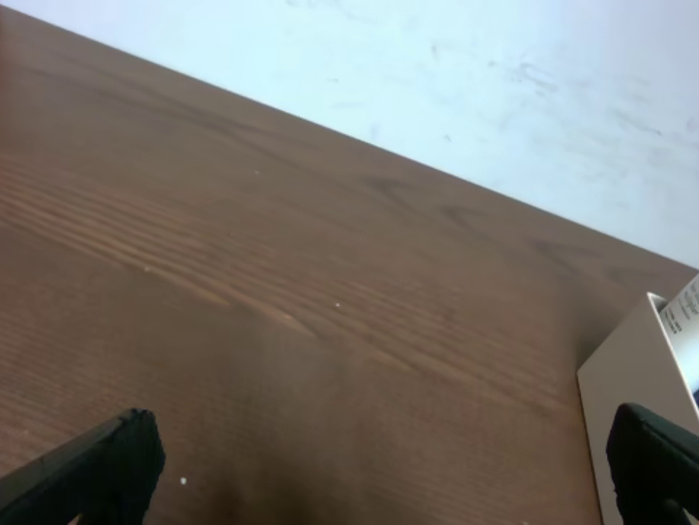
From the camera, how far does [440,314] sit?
38.5 centimetres

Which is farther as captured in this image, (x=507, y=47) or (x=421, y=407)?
(x=507, y=47)

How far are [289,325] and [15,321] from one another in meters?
0.16

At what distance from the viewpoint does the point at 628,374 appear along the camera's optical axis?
304mm

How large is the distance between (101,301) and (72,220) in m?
0.09

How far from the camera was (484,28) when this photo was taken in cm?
50.4

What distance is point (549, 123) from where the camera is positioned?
21.50 inches

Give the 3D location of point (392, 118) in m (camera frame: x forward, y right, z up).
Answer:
(0.584, 0.054, 0.177)

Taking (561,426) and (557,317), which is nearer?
(561,426)

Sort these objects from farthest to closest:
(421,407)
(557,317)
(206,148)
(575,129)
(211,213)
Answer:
(575,129) > (206,148) > (557,317) > (211,213) > (421,407)

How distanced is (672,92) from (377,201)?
34.8 centimetres

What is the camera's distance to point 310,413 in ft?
0.92

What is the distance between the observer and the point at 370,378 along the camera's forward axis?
0.31 meters

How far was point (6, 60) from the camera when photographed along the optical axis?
1.649 feet

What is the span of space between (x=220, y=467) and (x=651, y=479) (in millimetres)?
214

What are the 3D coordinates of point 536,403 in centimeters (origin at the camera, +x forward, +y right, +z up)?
(33.7, 13.7, -10.3)

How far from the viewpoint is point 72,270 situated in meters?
0.31

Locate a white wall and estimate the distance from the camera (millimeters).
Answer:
(488, 73), 530 millimeters
